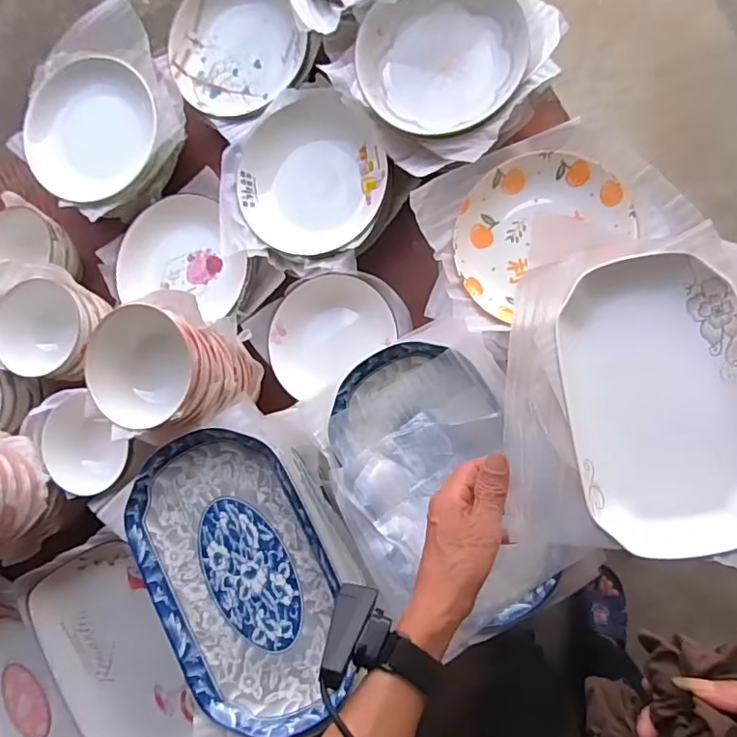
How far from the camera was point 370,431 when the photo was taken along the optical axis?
2.049 ft

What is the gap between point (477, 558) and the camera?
0.399 metres

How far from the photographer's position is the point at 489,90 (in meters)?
0.676

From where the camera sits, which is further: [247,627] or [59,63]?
[59,63]

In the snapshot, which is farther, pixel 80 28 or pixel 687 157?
pixel 687 157

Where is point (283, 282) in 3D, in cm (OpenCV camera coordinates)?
(-11.0, -10.9, 74.7)

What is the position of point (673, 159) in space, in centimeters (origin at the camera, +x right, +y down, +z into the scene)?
(69.8, -46.8, 123.8)

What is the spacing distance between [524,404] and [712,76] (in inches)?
44.15

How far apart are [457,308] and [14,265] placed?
0.559 metres

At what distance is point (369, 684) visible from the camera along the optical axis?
359 millimetres

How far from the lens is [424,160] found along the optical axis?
0.675m

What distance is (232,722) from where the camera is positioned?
53.5 centimetres

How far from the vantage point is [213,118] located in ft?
2.632

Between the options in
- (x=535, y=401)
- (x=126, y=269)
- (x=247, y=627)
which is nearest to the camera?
(x=535, y=401)

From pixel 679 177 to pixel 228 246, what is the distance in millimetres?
1055

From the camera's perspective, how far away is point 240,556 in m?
0.587

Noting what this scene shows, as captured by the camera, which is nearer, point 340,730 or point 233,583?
point 340,730

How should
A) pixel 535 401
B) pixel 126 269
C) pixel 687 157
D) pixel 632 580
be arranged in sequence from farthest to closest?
pixel 687 157
pixel 632 580
pixel 126 269
pixel 535 401

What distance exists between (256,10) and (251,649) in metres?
0.832

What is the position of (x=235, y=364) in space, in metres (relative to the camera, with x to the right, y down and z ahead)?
(-0.160, 0.000, 0.679)

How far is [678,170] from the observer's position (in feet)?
4.058

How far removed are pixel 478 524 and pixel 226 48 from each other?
76.5 cm

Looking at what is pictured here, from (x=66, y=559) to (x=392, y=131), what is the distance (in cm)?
67.9
